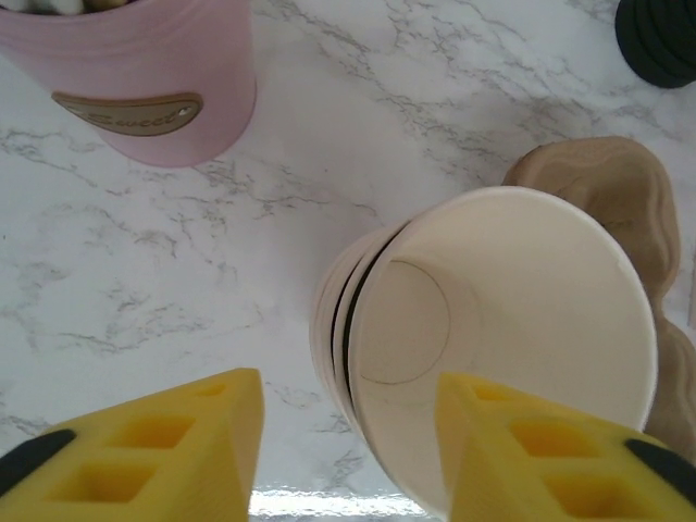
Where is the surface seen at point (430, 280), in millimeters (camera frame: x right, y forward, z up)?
(46, 235, -11)

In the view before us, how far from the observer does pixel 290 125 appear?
279mm

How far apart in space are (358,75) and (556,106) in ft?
0.50

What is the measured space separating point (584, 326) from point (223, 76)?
0.17 meters

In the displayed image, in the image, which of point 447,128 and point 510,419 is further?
point 447,128

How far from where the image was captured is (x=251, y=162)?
273 millimetres

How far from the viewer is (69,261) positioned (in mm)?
251

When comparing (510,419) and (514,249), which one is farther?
(514,249)

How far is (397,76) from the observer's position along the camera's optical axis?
0.29 metres

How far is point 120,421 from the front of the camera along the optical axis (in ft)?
0.22

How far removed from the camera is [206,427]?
6.6 cm

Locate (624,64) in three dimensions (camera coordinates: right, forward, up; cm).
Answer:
(21.7, 32.8, 15.1)

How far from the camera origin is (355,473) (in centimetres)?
27.6

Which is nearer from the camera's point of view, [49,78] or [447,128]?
[49,78]

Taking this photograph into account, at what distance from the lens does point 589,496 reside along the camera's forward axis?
5.9cm

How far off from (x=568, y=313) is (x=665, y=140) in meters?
0.28

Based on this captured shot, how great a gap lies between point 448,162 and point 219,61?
175 millimetres
